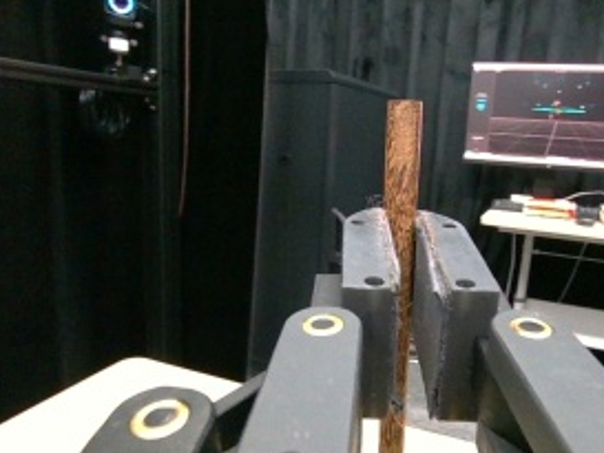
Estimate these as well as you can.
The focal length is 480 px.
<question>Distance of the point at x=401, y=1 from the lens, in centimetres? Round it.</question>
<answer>Around 201 cm.</answer>
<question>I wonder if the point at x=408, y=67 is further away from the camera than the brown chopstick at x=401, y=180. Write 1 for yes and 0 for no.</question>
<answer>1</answer>
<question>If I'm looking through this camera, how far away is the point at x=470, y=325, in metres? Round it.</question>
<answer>About 0.07 m from the camera.</answer>
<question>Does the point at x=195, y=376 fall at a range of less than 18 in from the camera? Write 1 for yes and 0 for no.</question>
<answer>0</answer>
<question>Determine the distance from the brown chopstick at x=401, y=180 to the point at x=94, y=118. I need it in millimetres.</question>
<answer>My estimate is 1375 mm.</answer>
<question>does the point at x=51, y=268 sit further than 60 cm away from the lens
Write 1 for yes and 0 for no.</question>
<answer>1</answer>
